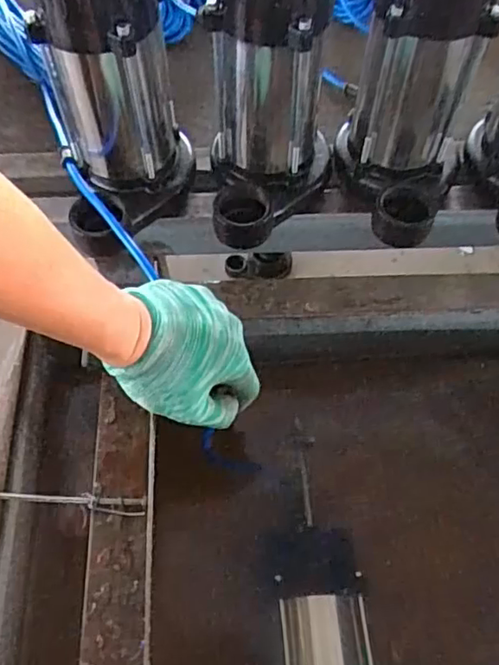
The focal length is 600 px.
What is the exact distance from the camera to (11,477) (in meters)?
0.472

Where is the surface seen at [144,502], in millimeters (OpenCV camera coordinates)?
(-80, 130, 448)

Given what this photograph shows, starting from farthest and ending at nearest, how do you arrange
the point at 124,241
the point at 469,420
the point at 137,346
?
the point at 469,420, the point at 124,241, the point at 137,346

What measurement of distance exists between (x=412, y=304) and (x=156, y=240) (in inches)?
10.61

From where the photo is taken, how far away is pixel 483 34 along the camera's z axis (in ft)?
1.559

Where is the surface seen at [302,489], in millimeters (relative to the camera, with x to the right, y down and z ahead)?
(53, 159, 600)

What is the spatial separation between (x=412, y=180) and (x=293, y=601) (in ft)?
1.348

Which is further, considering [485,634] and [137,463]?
[485,634]

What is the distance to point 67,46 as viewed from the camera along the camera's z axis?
46.7cm

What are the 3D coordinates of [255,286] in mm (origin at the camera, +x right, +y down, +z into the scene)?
(6, -44, 574)

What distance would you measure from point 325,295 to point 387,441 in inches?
6.79

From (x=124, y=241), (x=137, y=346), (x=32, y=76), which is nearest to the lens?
(x=137, y=346)

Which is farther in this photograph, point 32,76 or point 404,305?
point 32,76

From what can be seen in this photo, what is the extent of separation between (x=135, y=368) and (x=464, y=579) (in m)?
0.377

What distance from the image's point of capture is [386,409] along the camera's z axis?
2.028 ft

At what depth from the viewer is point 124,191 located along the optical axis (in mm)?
585

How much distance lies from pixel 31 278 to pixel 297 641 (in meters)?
0.394

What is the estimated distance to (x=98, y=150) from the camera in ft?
1.882

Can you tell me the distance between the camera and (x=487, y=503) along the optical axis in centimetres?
57.0

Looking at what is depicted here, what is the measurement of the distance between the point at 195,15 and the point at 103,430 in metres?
0.538

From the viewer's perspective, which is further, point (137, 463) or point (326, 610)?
point (326, 610)

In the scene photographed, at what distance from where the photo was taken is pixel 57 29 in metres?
0.459

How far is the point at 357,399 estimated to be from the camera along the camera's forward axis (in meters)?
0.624
